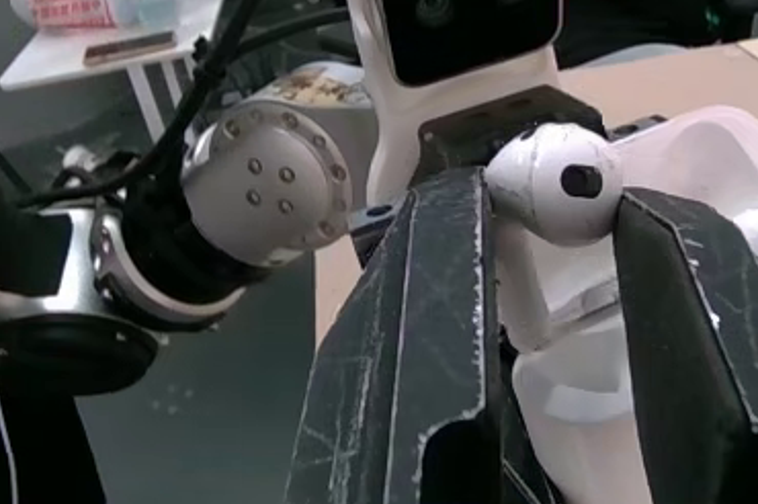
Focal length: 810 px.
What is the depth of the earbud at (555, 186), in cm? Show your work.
True span ≈ 1.4 cm
Edges: (530, 229), (590, 131)
Apparent span = sqrt((590 - 530)^2 + (229 - 131)^2) = 115 px
Distance from the camera = focal length * true span / apparent span = 810 * 1.4 / 115 = 9.9 cm
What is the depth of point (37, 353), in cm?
29.9
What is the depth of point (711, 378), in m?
0.07
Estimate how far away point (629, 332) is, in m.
0.09
